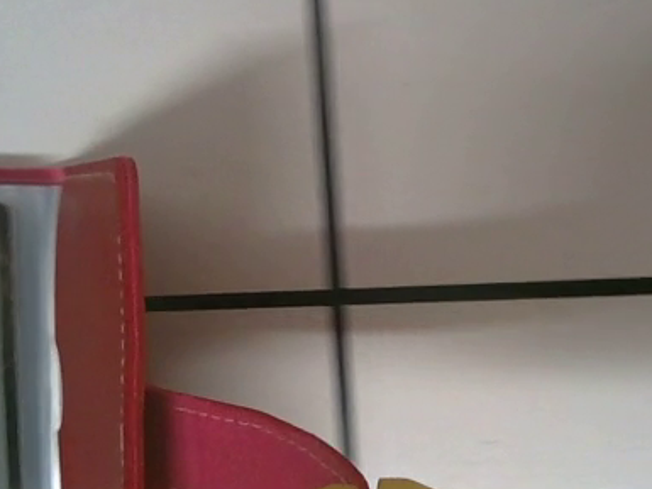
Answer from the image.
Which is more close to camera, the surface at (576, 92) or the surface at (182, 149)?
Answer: the surface at (576, 92)
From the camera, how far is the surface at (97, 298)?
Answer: The depth is 15.3 centimetres.
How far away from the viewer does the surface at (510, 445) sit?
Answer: 14.9 centimetres, roughly.
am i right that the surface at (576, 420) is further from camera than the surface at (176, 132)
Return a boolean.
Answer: False
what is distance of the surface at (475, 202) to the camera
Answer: It's about 14.9 centimetres away.
